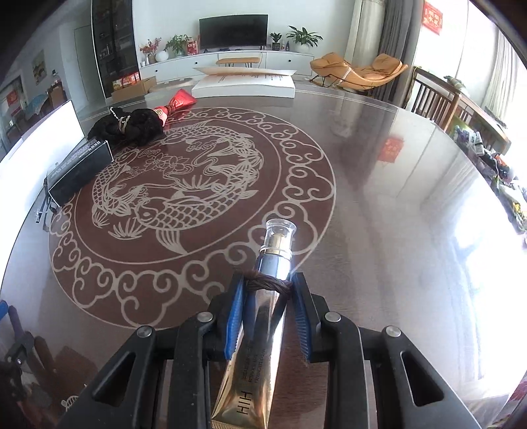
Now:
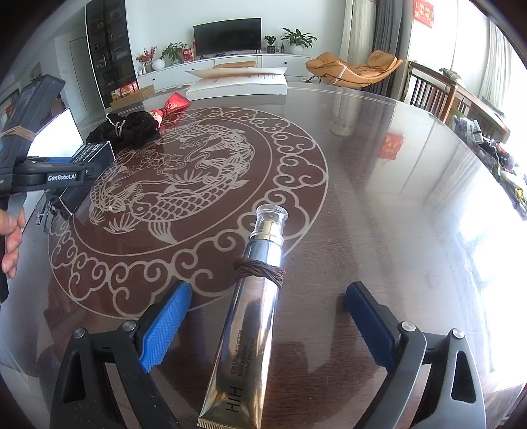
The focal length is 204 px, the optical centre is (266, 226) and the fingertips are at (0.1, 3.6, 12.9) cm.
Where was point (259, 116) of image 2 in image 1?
[267, 121]
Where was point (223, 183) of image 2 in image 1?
[232, 192]
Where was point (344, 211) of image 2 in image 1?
[346, 220]
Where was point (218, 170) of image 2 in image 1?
[227, 178]
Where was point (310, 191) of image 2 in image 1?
[319, 205]
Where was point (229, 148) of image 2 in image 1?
[237, 154]
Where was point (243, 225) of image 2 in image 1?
[253, 238]
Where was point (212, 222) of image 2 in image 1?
[223, 234]
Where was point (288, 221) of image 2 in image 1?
[296, 236]
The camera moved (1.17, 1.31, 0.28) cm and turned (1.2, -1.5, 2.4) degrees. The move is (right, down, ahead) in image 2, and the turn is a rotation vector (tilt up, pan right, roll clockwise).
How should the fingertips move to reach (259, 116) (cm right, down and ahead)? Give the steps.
In image 1: (267, 121)
Lens distortion: too large to triangulate
Depth ≈ 26.8 cm
Right of the camera ≈ -1.1 cm
Down from the camera ≈ -16.1 cm
Offset = (right, down, depth) − fingertips = (-1.1, -16.1, 26.8) − (0.1, 3.6, 12.9) = (-1.2, -19.7, 13.9) cm
If I closed now, would that point be between the fingertips? no
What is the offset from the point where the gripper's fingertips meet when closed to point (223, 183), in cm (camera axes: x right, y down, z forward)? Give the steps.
In image 1: (232, 192)
Lens distortion: small
With the camera's turn undone = (232, 192) rotated by (-1.2, 1.5, -2.4) degrees = (236, 198)
Parallax in y = 198 − 183 = 15 px
Pixels from centre = 198 − 226 = -28 px
Depth = (focal length × move down − pixels from centre × move ahead) / parallax = (204 × 1.31 − (-28) × 0.28) / 15 = (267.24 − (-7.84)) / 15 = 275.08 / 15 = 18.3 cm
Right of the camera ≈ -4.0 cm
Down from the camera ≈ -4.0 cm
Offset = (right, down, depth) − fingertips = (-4.0, -4.0, 18.3) − (0.1, 3.6, 12.9) = (-4.1, -7.6, 5.4) cm
If I closed now, would that point be between the fingertips? no
